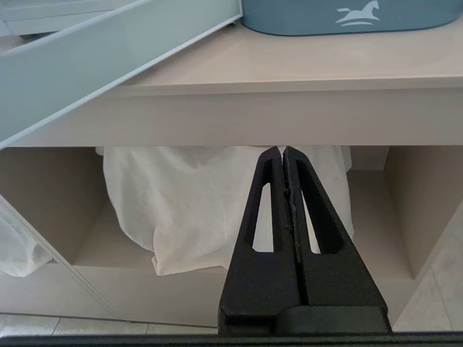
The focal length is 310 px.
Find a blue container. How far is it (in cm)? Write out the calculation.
Position in the image: (279, 17)
Edge pixels: (243, 17), (458, 17)
Span in the image = 458 - 243 = 215 px
Real span ~ 30.0 cm
Depth = focal length * real span / span in the image = 310 * 30.0 / 215 = 43.3 cm
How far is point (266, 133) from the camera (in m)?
0.415
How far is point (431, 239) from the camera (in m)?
0.599
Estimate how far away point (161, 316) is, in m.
0.988
